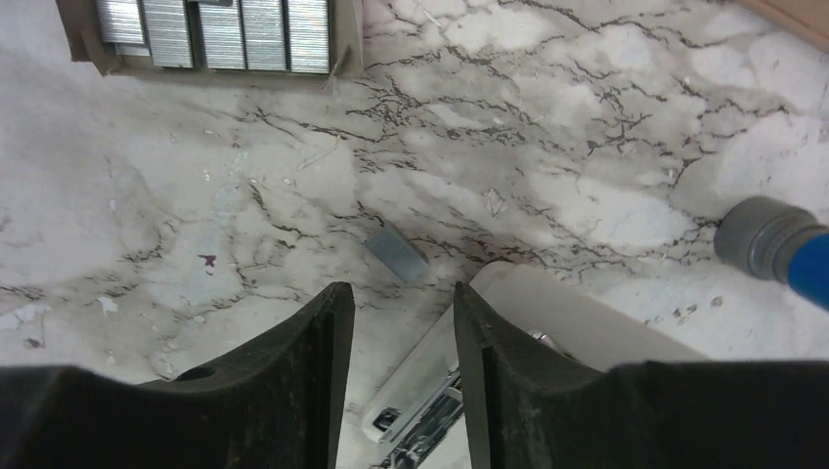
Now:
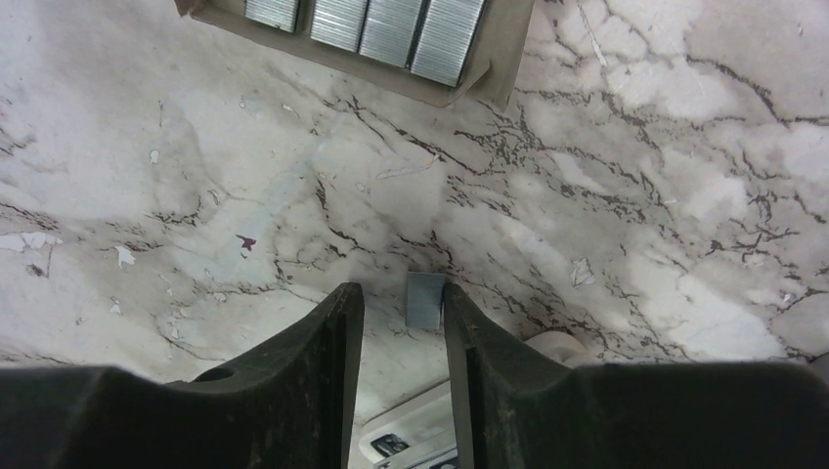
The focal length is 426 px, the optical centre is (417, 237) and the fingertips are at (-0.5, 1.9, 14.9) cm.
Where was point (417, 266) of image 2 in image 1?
[358, 238]
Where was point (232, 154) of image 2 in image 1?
[175, 184]
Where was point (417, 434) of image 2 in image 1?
[409, 399]
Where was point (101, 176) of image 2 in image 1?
[72, 236]
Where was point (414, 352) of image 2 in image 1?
[382, 320]
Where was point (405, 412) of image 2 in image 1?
[393, 384]
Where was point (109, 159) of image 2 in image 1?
[76, 219]
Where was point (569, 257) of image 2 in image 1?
[478, 191]
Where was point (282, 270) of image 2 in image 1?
[245, 276]
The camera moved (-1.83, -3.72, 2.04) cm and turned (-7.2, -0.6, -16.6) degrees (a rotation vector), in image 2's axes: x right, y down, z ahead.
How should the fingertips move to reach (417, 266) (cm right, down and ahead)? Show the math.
In image 1: (358, 238)
Lens distortion: small
Without the rotation = (358, 238) rotated by (7.2, 0.6, 16.6) degrees = (372, 169)
Parallax in y = 169 − 266 = -97 px
Pixels from centre = 169 − 237 = -68 px
Depth = (focal length × move down − pixels from centre × move ahead) / parallax = (426 × (-3.72) − (-68) × 2.04) / (-97) = (-1584.72 − (-138.72)) / (-97) = -1446 / (-97) = 14.9 cm
Right of the camera = (x − centre x) × depth / focal length = (417 − 417) × 14.9 / 426 = 0.0 cm
Down from the camera = (y − centre y) × depth / focal length = (266 − 237) × 14.9 / 426 = 1.0 cm
Offset = (right, down, depth) − fingertips = (0.0, 1.0, 14.9) − (-0.5, 1.9, 14.9) = (0.5, -0.9, 0.0) cm
Between the fingers? maybe
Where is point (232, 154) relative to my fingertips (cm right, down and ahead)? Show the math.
In image 1: (175, 184)
Lens distortion: small
Without the rotation = (175, 184) rotated by (7.2, 0.6, 16.6) degrees = (206, 61)
Parallax in y = 61 − 154 = -93 px
Pixels from centre = 61 − 237 = -176 px
Depth = (focal length × move down − pixels from centre × move ahead) / parallax = (426 × (-3.72) − (-176) × 2.04) / (-93) = (-1584.72 − (-359.04)) / (-93) = -1225.68 / (-93) = 13.2 cm
Right of the camera = (x − centre x) × depth / focal length = (232 − 417) × 13.2 / 426 = -5.7 cm
Down from the camera = (y − centre y) × depth / focal length = (154 − 237) × 13.2 / 426 = -2.6 cm
Offset = (right, down, depth) − fingertips = (-5.7, -2.6, 13.2) − (-0.5, 1.9, 14.9) = (-5.2, -4.5, -1.7) cm
Between the fingers? no
